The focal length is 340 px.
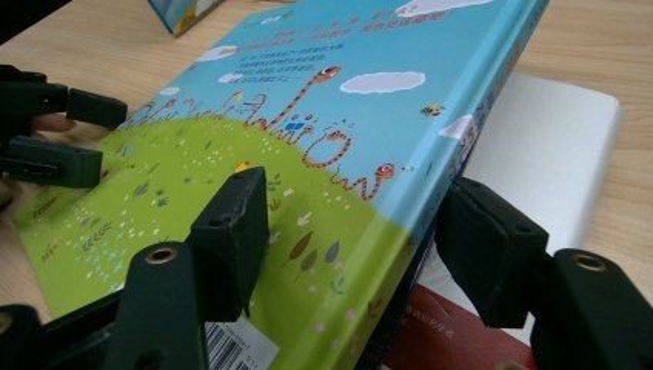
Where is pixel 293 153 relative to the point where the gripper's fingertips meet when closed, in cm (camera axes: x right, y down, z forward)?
(-2.0, -2.0, 0.6)

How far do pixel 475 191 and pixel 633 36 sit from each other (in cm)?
27.2

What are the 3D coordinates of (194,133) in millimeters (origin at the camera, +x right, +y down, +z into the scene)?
(-73, -30, 188)

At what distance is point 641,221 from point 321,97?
0.174 m

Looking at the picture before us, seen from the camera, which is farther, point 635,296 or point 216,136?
point 216,136

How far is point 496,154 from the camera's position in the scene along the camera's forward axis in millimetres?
159

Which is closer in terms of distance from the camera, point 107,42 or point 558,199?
point 558,199

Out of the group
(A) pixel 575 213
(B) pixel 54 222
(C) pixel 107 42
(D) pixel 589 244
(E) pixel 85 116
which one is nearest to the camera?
(A) pixel 575 213

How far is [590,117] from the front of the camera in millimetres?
162

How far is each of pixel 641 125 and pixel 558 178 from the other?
11.0 cm

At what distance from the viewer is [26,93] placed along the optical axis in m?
0.220

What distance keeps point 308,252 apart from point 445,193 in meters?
0.040

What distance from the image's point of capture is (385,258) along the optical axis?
0.255 feet

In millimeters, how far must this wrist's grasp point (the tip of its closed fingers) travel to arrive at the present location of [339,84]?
61

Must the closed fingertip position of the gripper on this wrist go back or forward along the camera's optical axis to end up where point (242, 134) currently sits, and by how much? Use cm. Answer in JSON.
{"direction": "forward", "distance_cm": 4.8}

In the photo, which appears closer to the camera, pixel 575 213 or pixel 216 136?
pixel 575 213

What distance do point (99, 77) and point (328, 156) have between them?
13.26 inches

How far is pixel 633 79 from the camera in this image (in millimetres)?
223

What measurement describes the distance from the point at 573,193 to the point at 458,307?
7.4 centimetres

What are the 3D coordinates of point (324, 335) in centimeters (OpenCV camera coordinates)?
(0.0, 3.2, 7.2)

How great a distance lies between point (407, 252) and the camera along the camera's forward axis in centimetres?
8.2

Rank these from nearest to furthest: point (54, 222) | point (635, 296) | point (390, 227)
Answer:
1. point (635, 296)
2. point (390, 227)
3. point (54, 222)

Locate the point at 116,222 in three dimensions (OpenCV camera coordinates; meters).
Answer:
(-0.106, 0.019, 0.169)

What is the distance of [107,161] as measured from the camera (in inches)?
8.81

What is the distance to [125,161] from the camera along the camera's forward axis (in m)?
0.210

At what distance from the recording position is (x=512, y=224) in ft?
0.235

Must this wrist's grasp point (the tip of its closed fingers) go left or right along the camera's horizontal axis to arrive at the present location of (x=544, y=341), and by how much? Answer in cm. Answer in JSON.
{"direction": "right", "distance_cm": 3.5}
